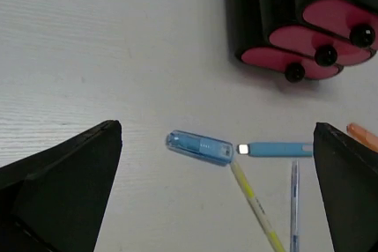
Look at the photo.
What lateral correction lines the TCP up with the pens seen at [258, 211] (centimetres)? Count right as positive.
4.3
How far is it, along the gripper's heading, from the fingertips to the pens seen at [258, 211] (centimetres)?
7.4
